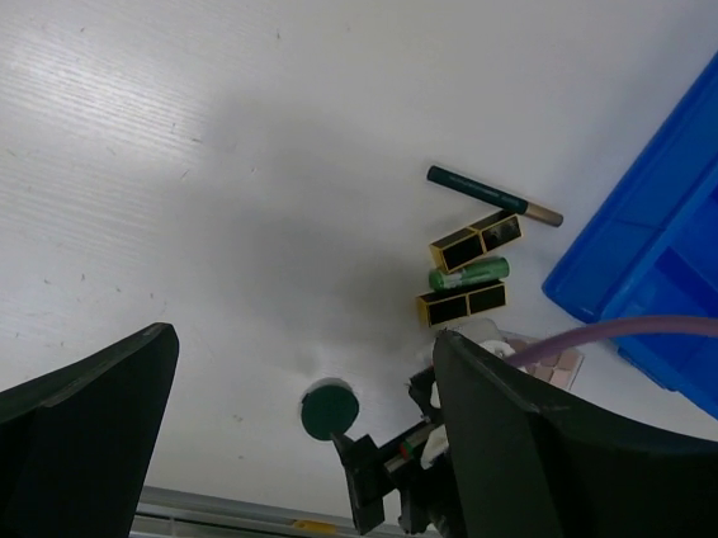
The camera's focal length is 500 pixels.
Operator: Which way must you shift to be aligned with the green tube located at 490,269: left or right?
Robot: Right
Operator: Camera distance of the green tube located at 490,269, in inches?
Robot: ~16.7 inches
